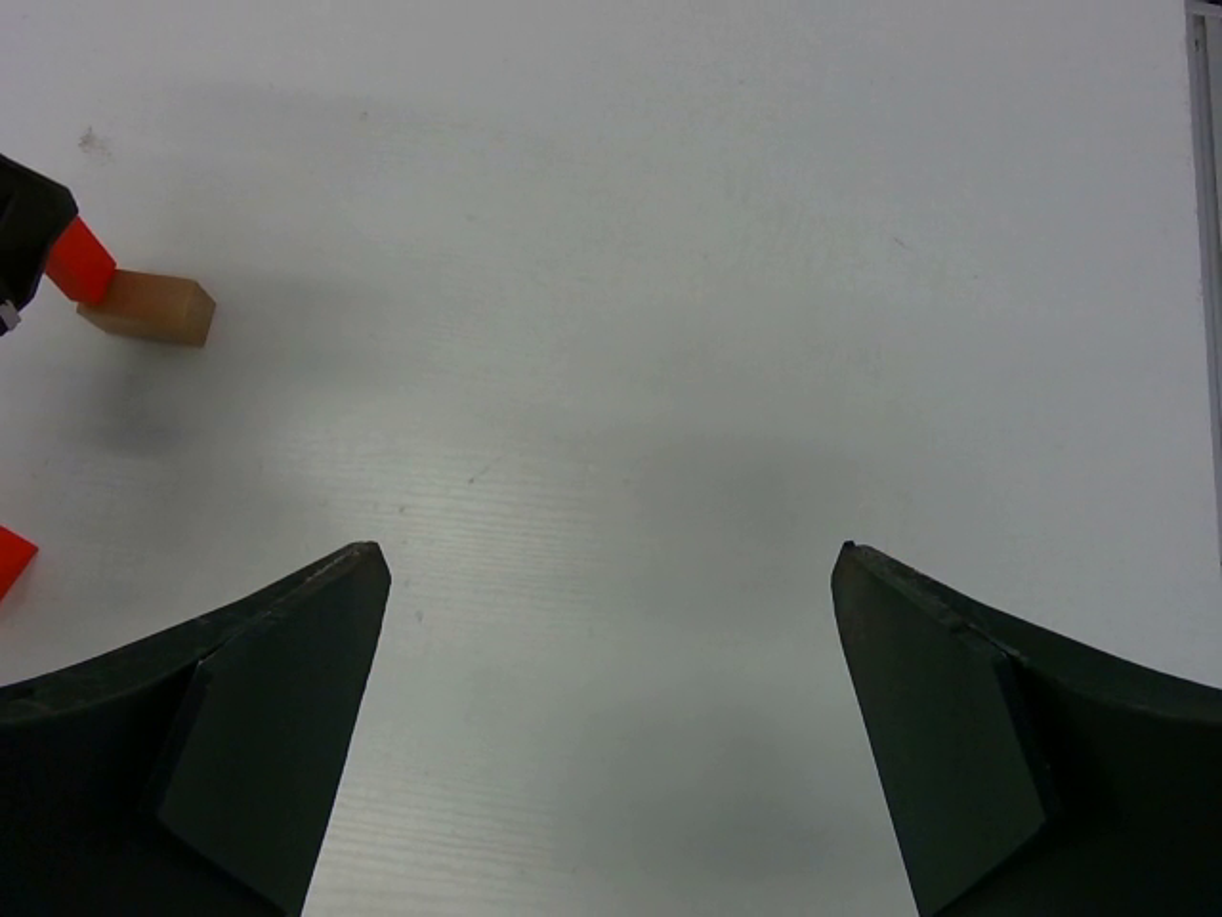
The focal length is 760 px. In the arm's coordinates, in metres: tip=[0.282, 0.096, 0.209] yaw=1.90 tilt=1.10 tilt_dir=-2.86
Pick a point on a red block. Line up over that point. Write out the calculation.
Red block: pixel (79, 266)
Going straight down, the gripper lands at: (575, 607)
Gap right in the picture ≈ -0.218 m
Gap up in the picture ≈ 0.142 m
Picture right, in the arm's axes = (cos(yaw), sin(yaw)) = (cos(1.90), sin(1.90)) = (-0.323, 0.946)
Picture up, in the arm's axes = (-sin(yaw), cos(yaw)) = (-0.946, -0.323)
Move = gap right · picture right + gap up · picture up = -0.218 · (-0.323, 0.946) + 0.142 · (-0.946, -0.323) = (-0.064, -0.252) m
Goal = tip + move = (0.282, 0.096) + (-0.064, -0.252) = (0.218, -0.156) m
Distance to move = √((-0.064)² + (-0.252)²) = 0.260 m
Lined up before the move (within 0.02 m)? 0.260 ≥ 0.02, so no
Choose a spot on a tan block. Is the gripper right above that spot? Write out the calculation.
Tan block: pixel (155, 306)
Going straight down, the gripper lands at: (575, 607)
Gap right in the picture ≈ -0.197 m
Gap up in the picture ≈ 0.135 m
Picture right, in the arm's axes = (cos(yaw), sin(yaw)) = (cos(1.90), sin(1.90)) = (-0.323, 0.946)
Picture up, in the arm's axes = (-sin(yaw), cos(yaw)) = (-0.946, -0.323)
Move = gap right · picture right + gap up · picture up = -0.197 · (-0.323, 0.946) + 0.135 · (-0.946, -0.323) = (-0.064, -0.230) m
Goal = tip + move = (0.282, 0.096) + (-0.064, -0.230) = (0.218, -0.134) m
Distance to move = √((-0.064)² + (-0.230)²) = 0.239 m
Lined up (within 0.02 m)? 0.239 ≥ 0.02, so no
